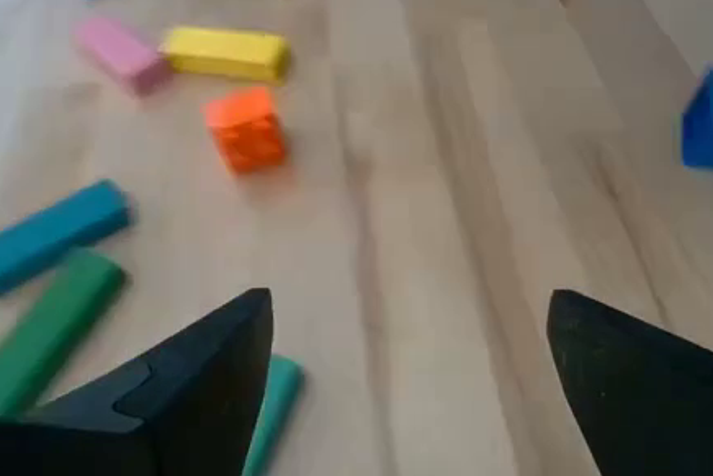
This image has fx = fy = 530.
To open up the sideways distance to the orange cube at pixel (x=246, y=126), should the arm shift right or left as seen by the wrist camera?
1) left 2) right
2
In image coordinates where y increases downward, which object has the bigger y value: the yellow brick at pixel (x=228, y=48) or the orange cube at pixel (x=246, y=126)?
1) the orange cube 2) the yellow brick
1
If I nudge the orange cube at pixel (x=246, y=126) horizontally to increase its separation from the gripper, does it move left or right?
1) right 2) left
2
